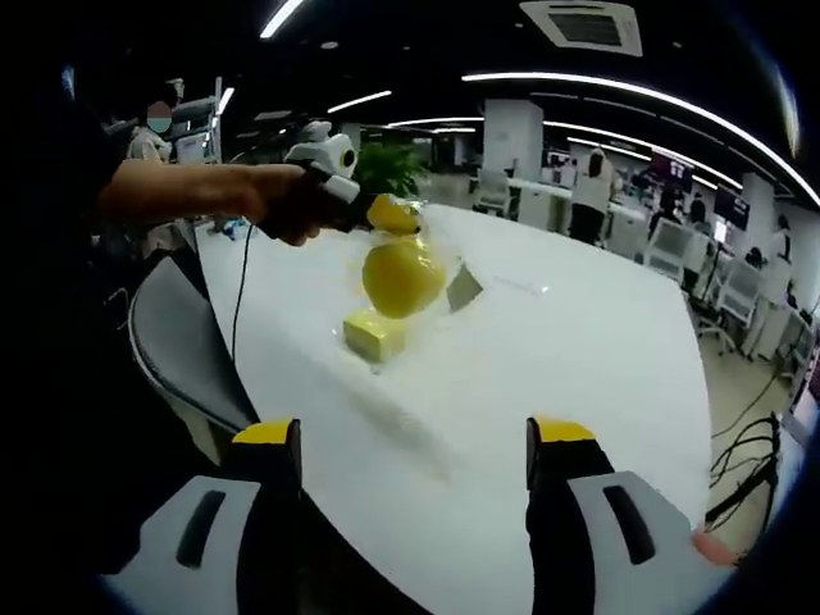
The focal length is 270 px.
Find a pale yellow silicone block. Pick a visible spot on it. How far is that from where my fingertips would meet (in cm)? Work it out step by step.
Where the fingertips would meet: at (434, 413), depth: about 12.8 cm
Pale yellow silicone block: at (374, 336), depth: about 37.6 cm
Ahead = object depth - fingertip depth = 37.6 - 12.8 = 24.8 cm
Right of the fingertips: about -6.4 cm
Down from the fingertips: about -0.9 cm
Total distance = sqrt(ahead^2 + right^2 + down^2) = sqrt(24.8^2 + (-6.4)^2 + (-0.9)^2) = 25.6 cm
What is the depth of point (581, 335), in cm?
43.1
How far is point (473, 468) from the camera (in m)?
0.242
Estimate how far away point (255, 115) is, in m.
3.990
